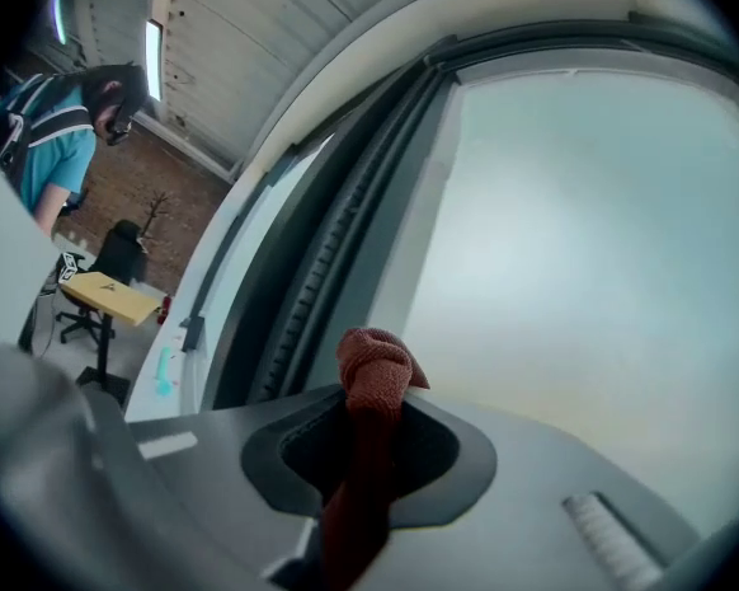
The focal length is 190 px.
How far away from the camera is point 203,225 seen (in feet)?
8.06

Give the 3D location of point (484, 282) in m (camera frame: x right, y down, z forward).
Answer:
(0.100, -0.011, 0.151)

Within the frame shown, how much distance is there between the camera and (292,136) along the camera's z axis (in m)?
1.44

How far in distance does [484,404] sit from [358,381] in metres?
0.10

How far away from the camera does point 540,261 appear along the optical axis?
12.5 cm

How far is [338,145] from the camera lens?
201 millimetres

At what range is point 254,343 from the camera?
16.9cm

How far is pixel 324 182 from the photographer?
0.645 feet

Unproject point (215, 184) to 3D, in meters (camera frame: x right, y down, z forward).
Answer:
(-2.570, -1.819, 2.422)

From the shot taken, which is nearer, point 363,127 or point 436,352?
point 436,352

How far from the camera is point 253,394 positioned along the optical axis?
0.505 feet

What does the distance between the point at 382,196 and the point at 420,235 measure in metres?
0.06

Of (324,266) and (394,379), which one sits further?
(324,266)

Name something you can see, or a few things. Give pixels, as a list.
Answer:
- teal shirt (69, 160)

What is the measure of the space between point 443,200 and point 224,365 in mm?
303

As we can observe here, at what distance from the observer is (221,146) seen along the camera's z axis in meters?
2.02

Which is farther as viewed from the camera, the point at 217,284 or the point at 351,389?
the point at 217,284

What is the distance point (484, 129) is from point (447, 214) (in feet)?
0.62
